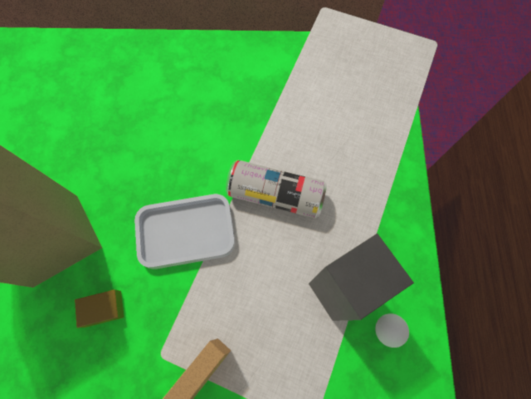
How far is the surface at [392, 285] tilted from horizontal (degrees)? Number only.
0
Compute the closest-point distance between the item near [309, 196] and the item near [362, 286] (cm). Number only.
6.7
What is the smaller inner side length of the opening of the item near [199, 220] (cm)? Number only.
7.7
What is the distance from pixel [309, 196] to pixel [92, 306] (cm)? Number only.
31.4
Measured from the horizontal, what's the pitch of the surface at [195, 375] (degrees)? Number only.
0
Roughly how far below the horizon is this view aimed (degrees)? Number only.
71
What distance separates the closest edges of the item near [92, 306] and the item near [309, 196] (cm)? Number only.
19.3
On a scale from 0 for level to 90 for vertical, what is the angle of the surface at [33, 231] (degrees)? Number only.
90
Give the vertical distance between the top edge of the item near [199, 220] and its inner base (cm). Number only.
1.3
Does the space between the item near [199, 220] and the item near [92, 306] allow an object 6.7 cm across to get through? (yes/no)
no
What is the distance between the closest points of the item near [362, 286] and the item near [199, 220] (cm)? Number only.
11.3
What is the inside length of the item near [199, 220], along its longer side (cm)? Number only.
12.2
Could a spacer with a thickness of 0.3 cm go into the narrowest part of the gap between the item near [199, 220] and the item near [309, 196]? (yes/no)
yes
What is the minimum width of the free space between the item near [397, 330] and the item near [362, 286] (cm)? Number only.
2.7
